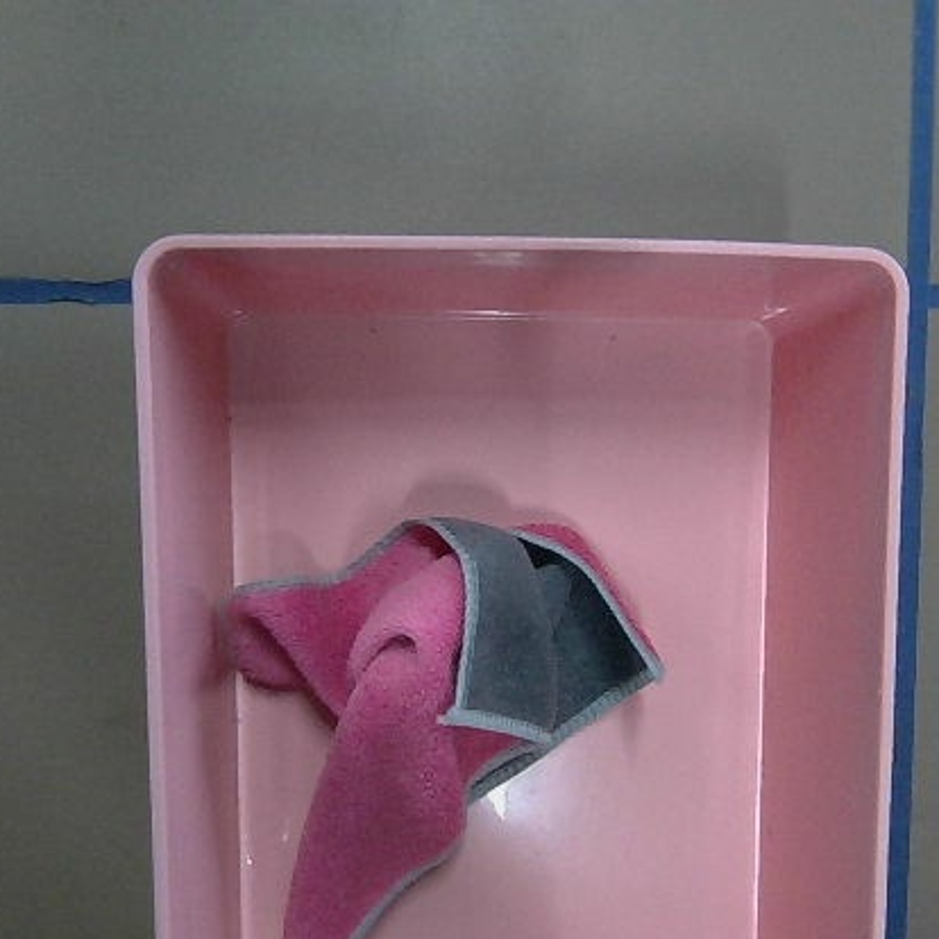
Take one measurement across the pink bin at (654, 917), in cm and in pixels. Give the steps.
True size ≈ 24.2 cm
Edge pixels: (148, 662), (892, 662)
Size in the image = 892 - 148 = 744 px
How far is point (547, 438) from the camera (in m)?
0.433
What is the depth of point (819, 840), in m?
0.399
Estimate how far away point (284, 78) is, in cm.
41.3
